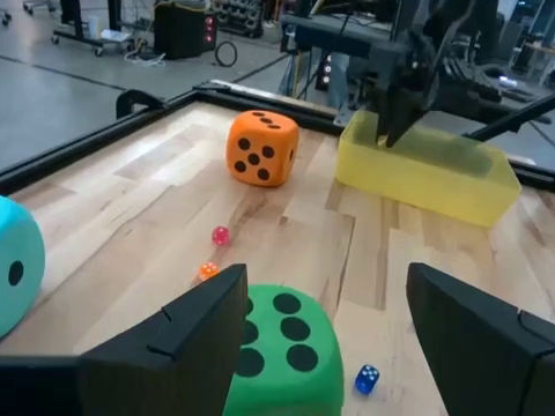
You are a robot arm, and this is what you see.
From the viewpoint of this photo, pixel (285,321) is 21.4 centimetres away.
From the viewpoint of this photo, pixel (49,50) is 403.4 centimetres away.
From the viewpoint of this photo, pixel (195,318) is 7.1 centimetres away.
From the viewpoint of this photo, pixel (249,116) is 50.8 centimetres away.
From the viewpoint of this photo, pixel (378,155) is 51.3 centimetres away.
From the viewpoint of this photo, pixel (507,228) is 51.8 centimetres away.
